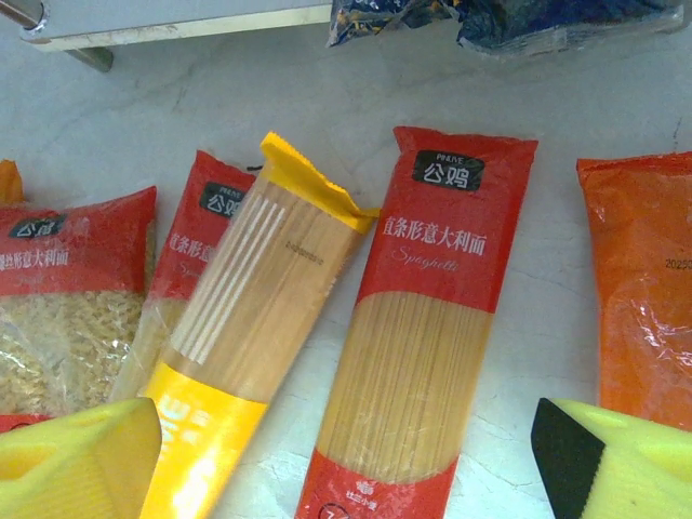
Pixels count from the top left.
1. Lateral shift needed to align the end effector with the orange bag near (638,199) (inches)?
5.7 inches right to line up with the orange bag near (638,199).
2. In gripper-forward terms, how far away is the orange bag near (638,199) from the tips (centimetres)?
13.2 centimetres more.
